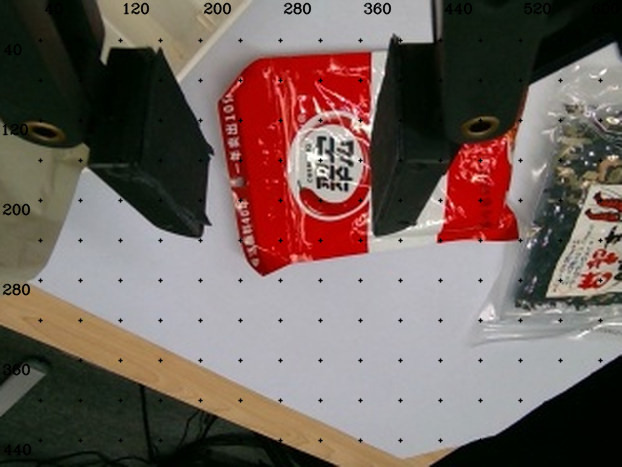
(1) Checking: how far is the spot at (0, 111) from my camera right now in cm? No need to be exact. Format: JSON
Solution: {"result_cm": 6}
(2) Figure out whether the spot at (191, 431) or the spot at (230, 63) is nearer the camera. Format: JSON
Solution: {"result": "spot at (230, 63)"}
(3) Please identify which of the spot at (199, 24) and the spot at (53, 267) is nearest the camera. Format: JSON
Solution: {"result": "spot at (199, 24)"}
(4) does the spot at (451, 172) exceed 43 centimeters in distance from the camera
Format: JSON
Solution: {"result": false}
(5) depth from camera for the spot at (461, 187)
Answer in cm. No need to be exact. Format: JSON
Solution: {"result_cm": 31}
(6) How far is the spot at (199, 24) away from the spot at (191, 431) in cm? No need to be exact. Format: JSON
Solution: {"result_cm": 159}
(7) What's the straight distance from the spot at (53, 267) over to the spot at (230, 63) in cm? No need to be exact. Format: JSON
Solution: {"result_cm": 21}
